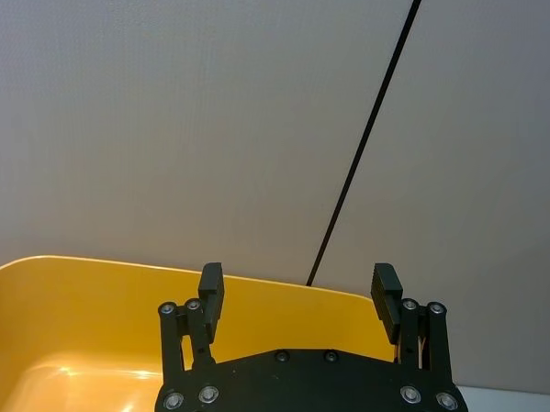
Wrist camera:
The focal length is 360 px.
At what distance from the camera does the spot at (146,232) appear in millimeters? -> about 261 mm
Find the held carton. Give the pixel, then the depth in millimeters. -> no held carton visible
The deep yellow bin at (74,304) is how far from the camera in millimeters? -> about 281 mm
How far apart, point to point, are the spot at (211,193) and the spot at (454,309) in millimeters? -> about 235 mm
